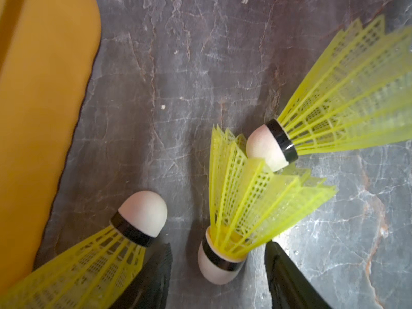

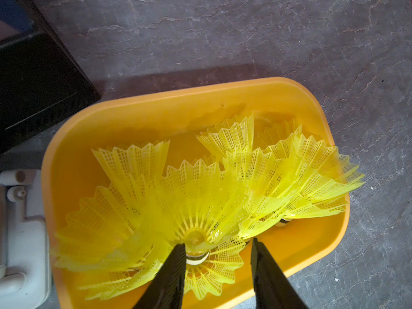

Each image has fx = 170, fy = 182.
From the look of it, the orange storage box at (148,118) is 6.3 inches from the camera.
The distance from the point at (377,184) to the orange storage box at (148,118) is 13.6 inches.
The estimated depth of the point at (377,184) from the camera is 10.0 inches.
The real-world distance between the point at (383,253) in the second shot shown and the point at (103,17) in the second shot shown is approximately 18.9 inches.
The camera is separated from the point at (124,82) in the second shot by 8.1 inches.
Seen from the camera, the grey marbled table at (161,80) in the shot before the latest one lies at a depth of 4.9 inches.
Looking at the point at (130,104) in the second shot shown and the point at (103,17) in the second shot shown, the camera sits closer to the point at (130,104) in the second shot shown.
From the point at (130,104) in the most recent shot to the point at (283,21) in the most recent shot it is 10.8 inches.
